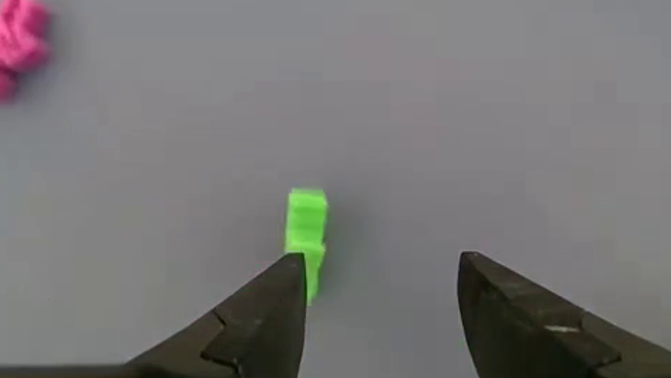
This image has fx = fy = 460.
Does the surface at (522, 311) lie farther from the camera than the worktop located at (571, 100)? no
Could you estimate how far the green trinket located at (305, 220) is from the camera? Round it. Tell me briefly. I'd estimate 5 in.
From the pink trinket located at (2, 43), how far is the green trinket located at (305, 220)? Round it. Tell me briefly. I get 4 in.
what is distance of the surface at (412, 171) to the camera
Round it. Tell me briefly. Roughly 6 in.
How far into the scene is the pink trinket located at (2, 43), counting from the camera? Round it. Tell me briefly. Roughly 5 in.
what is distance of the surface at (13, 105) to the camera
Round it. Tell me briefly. Around 6 in.
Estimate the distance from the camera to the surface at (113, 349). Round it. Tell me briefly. 6 in from the camera.
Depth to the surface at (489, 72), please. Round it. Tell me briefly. Around 6 in.
